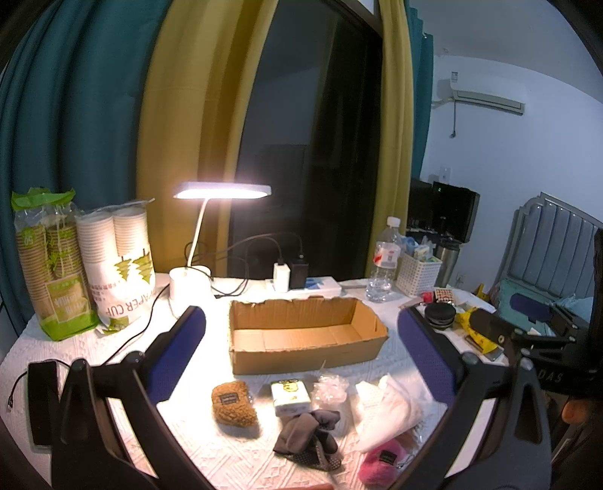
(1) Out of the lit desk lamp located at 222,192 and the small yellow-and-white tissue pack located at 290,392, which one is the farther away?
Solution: lit desk lamp
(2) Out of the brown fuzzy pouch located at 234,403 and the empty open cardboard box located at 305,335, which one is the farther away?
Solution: empty open cardboard box
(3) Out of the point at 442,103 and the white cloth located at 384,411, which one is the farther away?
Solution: point at 442,103
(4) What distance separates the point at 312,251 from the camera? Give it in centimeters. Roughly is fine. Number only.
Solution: 111
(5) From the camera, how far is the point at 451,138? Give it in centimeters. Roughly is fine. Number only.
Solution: 173
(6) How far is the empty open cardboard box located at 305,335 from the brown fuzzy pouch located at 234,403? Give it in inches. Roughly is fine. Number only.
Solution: 8
